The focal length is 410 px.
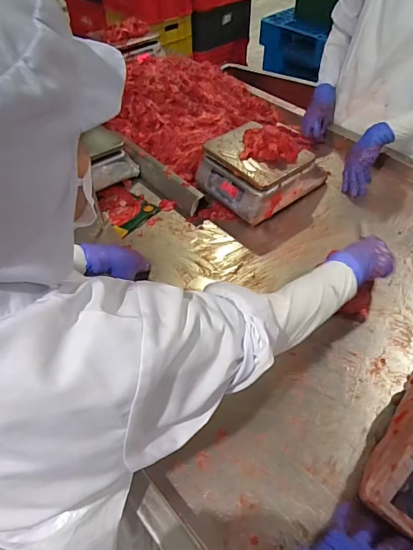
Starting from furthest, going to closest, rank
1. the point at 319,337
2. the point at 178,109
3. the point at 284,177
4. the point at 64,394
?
1. the point at 178,109
2. the point at 284,177
3. the point at 319,337
4. the point at 64,394

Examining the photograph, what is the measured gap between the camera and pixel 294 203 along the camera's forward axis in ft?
3.408

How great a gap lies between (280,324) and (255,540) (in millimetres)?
299

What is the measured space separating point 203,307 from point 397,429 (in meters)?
0.361

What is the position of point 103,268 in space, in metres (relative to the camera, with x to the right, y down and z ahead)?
(-0.186, -0.011, 0.735)

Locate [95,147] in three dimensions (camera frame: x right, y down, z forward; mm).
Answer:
(-281, -321, 1022)

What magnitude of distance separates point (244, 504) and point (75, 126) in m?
0.534

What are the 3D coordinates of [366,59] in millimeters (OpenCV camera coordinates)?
(420, -566, 1062)

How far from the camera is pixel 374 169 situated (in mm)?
1108

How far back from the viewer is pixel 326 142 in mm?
1214

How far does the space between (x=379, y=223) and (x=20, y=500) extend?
2.932 feet

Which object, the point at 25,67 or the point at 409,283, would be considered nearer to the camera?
the point at 25,67

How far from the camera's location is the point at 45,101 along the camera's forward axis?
9.11 inches

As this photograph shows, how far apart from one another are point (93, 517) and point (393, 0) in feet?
3.918

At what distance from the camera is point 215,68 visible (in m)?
1.359

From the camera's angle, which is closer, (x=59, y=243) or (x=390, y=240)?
(x=59, y=243)

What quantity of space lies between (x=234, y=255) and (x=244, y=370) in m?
0.488

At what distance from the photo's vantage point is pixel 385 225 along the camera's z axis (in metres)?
0.963

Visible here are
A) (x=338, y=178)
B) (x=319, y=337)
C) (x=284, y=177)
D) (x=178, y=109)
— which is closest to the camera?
(x=319, y=337)

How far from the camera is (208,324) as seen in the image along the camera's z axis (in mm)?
410

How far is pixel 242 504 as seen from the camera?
0.570 metres

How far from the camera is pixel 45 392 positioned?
30.7cm

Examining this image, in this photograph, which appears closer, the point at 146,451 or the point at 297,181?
the point at 146,451
